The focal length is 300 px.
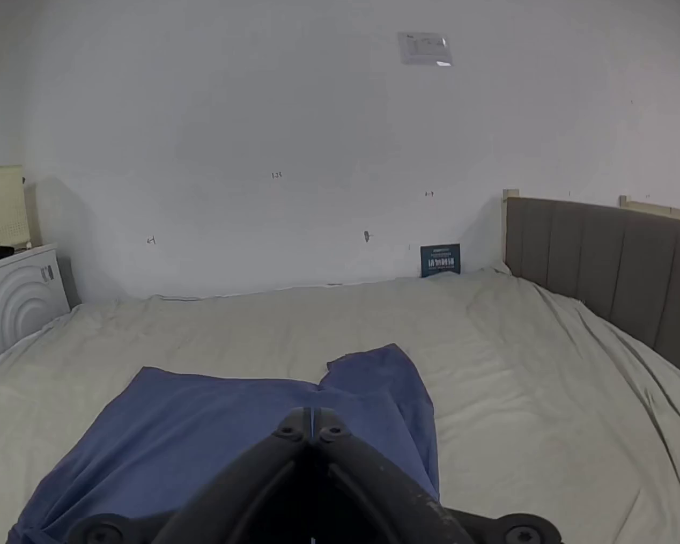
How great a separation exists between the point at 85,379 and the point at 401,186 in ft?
4.091

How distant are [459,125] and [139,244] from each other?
153.0 centimetres

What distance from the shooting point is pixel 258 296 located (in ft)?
3.712

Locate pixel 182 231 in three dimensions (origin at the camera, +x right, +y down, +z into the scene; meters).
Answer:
(-0.693, -0.183, 1.222)

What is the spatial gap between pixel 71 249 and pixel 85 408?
4.250ft

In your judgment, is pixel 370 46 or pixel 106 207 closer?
pixel 370 46

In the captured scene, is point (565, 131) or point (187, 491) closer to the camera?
point (187, 491)

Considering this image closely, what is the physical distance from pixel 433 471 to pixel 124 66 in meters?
1.835

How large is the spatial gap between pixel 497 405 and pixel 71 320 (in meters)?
1.476

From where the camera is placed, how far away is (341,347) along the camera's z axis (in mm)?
690

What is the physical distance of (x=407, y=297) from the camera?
0.976 meters

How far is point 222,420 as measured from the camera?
45.5 cm

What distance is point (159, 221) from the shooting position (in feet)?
3.966

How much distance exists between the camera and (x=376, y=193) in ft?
3.915

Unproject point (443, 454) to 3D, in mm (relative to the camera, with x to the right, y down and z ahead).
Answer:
(151, 256, 368)

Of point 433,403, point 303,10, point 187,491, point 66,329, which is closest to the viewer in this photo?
point 187,491

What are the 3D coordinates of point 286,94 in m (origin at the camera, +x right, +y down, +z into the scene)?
(-0.207, -0.720, 1.089)

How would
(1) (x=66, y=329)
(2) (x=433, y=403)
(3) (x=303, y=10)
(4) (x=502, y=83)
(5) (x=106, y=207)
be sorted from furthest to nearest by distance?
(5) (x=106, y=207) > (4) (x=502, y=83) > (3) (x=303, y=10) > (1) (x=66, y=329) > (2) (x=433, y=403)

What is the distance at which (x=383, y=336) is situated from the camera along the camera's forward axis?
72.3 centimetres

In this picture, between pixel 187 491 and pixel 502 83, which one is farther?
pixel 502 83

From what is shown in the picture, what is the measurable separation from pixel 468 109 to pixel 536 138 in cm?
35.6

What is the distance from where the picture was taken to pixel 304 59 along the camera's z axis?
1.051 meters

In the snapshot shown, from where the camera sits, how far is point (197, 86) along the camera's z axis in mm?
1061
